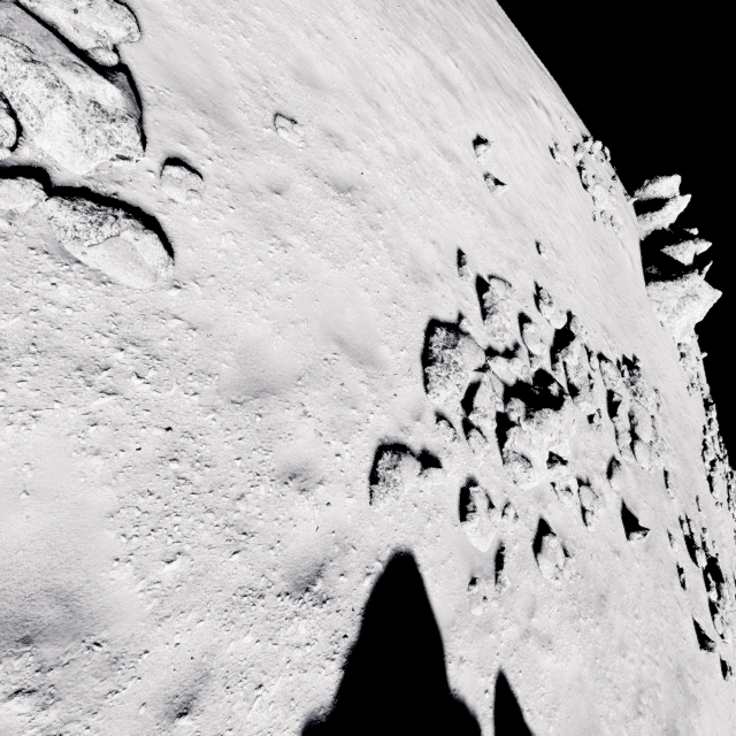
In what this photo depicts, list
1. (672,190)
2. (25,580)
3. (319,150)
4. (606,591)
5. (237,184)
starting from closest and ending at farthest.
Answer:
(25,580) → (237,184) → (319,150) → (606,591) → (672,190)

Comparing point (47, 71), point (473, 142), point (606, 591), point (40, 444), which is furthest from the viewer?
point (473, 142)

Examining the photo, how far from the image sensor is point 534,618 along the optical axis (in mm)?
6559

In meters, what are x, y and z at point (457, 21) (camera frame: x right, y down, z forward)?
(3.07, -11.95, 12.68)

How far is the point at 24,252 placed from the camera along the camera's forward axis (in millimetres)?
3381

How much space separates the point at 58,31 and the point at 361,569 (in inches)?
274

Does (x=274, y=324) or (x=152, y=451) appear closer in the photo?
(x=152, y=451)

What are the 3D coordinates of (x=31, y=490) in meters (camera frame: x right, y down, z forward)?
(-2.67, 0.97, 2.92)

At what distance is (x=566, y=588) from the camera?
7.52 metres

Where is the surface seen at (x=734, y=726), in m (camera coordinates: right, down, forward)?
(12.60, 12.32, 12.66)

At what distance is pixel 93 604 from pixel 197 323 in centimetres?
271

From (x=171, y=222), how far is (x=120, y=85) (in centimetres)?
144

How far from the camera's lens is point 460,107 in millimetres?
10875

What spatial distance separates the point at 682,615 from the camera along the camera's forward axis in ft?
38.2

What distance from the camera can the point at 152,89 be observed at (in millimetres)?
4750

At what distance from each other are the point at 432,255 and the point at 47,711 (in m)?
7.99

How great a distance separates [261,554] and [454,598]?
322 centimetres

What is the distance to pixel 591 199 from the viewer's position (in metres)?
17.3

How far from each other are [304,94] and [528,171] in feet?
31.0

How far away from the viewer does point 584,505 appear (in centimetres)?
891

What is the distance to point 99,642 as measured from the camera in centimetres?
290

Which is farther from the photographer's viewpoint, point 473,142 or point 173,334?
point 473,142
